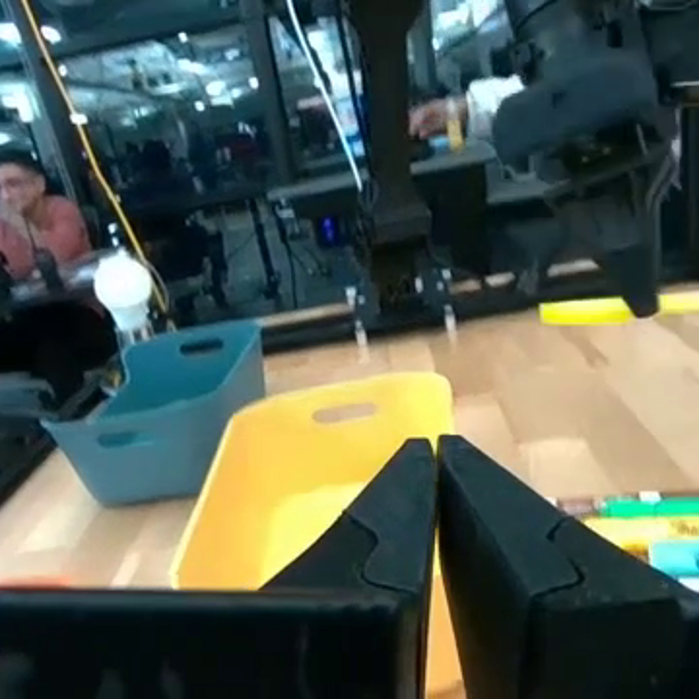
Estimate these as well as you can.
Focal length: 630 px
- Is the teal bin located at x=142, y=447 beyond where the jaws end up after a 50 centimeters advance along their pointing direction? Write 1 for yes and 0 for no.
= 0
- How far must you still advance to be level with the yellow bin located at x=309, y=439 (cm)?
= 29.6
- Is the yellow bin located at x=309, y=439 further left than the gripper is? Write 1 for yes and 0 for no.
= 1
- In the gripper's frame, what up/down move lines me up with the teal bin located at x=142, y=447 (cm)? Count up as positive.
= -16.6
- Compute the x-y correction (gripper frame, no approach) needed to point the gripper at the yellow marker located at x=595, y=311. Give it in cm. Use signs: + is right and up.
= (10.1, -3.4)
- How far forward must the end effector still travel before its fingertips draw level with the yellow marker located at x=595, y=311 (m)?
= 0.217
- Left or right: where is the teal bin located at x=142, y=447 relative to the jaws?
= left
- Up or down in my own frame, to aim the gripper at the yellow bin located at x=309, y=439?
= down
